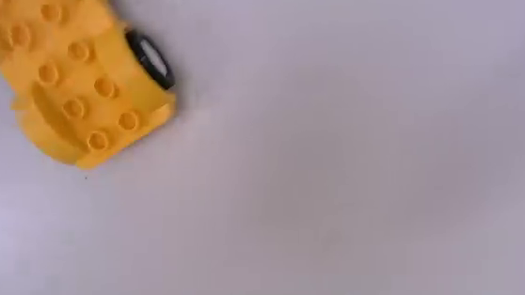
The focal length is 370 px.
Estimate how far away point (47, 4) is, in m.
0.13
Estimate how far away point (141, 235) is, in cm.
18.8
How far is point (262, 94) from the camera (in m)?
0.17
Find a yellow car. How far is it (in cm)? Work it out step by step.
Pixel: (89, 79)
Endpoints: (7, 80), (113, 10)
Size in pixels = √((113 - 7)² + (80 - 10)²) = 127 px
Actual size ≈ 5.1 cm
Depth = focal length × actual size / size in pixels = 370 × 5.1 / 127 = 14.9 cm
